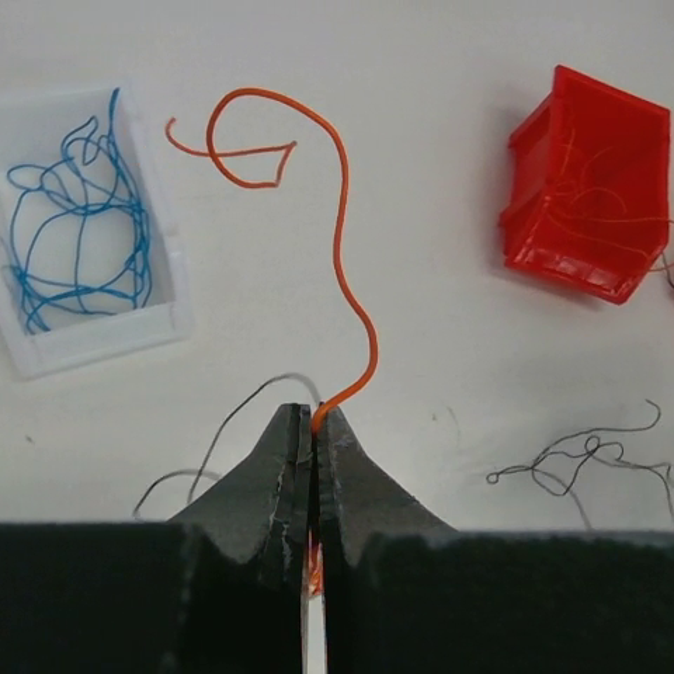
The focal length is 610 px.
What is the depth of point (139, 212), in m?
0.47
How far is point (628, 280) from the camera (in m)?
0.52
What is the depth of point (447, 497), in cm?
48.1
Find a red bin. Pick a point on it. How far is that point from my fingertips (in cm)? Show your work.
Where the fingertips would meet: pixel (317, 417), depth ≈ 14.9 cm
Red bin: pixel (584, 218), depth ≈ 56.4 cm
Ahead = object depth - fingertip depth = 56.4 - 14.9 = 41.5 cm
Right of the fingertips ≈ 24.5 cm
Down from the fingertips ≈ -13.3 cm
Straight-line distance = √(ahead² + right² + down²) = √(41.5² + 24.5² + (-13.3)²) = 50.0 cm
